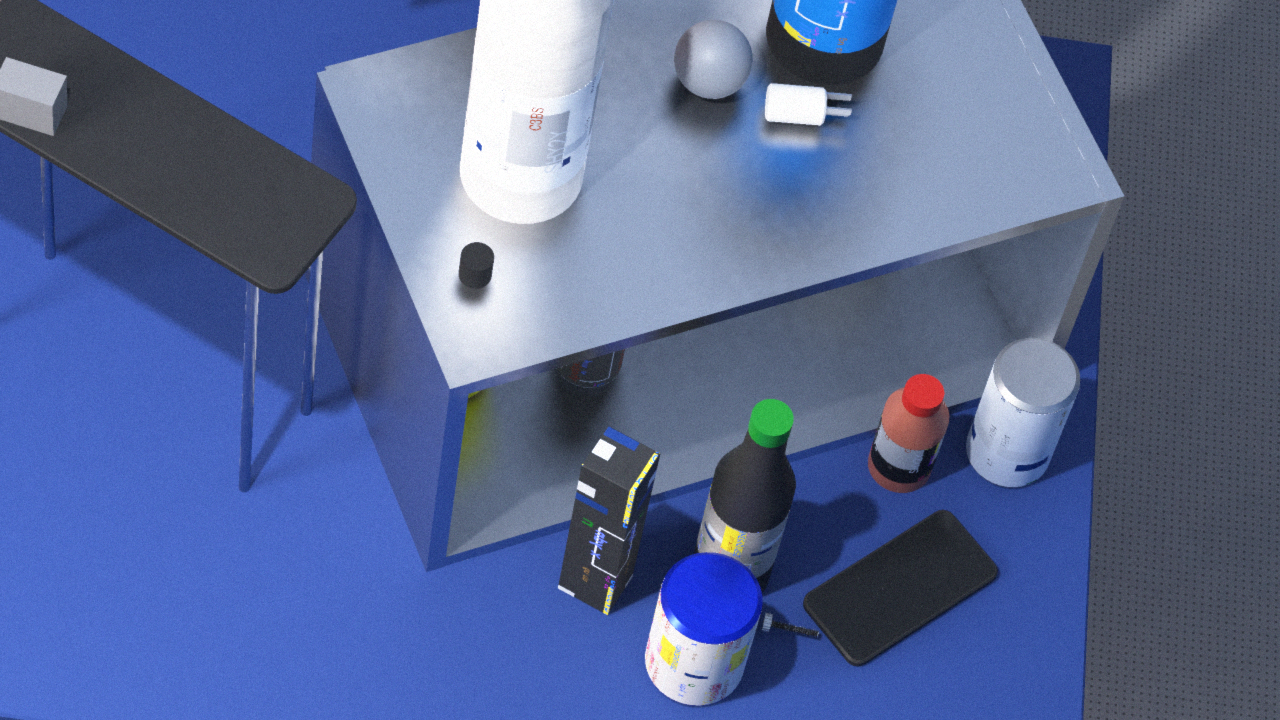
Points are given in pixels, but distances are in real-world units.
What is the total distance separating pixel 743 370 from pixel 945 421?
176 mm

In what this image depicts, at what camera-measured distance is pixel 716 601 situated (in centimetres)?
277.2

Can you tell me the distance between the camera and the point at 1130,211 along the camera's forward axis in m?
3.94

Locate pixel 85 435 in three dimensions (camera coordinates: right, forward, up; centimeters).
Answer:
(-41.8, 291.1, -5.7)

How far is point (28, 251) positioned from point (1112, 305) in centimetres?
130.4

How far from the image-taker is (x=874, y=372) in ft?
9.84

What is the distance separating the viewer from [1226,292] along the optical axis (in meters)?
3.91

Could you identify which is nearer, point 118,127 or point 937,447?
point 118,127

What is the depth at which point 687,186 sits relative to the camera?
2.76 m

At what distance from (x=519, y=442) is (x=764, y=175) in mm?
311

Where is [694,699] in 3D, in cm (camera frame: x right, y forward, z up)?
(4.0, 283.7, -24.9)

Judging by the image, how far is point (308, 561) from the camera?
287.7 cm

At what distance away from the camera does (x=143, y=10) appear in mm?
3116

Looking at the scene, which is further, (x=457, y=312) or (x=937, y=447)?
(x=937, y=447)

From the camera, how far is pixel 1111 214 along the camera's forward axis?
110.72 inches

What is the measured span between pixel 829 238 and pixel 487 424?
1.119ft

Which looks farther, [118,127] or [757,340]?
[757,340]
